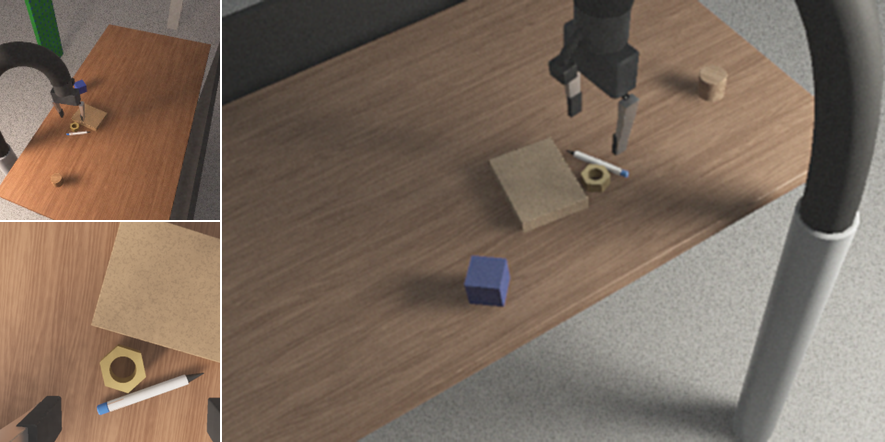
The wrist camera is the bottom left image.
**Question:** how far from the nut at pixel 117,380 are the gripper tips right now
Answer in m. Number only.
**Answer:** 0.087

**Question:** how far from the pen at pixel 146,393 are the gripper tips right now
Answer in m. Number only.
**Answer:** 0.095

